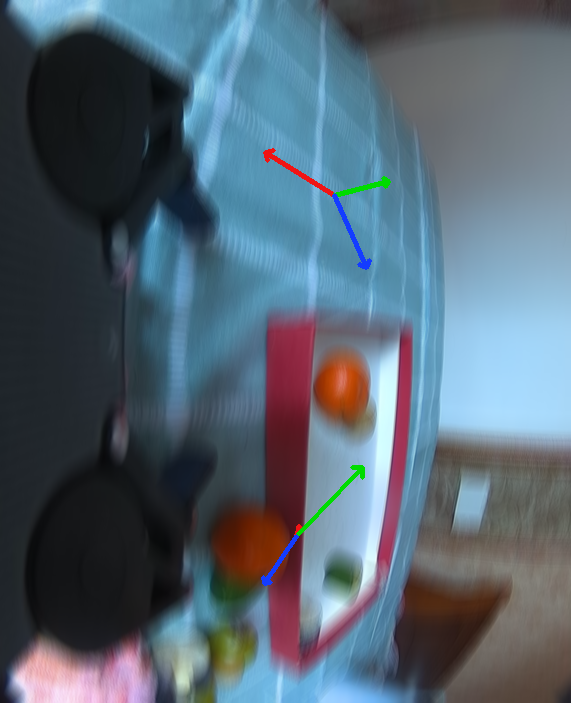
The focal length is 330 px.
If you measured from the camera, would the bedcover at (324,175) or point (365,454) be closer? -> the bedcover at (324,175)
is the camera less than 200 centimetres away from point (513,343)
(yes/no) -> yes
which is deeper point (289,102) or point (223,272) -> point (289,102)
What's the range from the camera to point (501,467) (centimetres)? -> about 69 centimetres
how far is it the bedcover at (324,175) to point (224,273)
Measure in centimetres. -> about 14 centimetres
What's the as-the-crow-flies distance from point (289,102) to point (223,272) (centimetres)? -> about 16 centimetres
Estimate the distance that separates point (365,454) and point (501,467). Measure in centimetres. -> about 65 centimetres
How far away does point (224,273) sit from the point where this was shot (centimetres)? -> about 17 centimetres
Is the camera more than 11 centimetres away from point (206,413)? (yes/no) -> yes
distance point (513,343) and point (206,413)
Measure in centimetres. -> about 83 centimetres
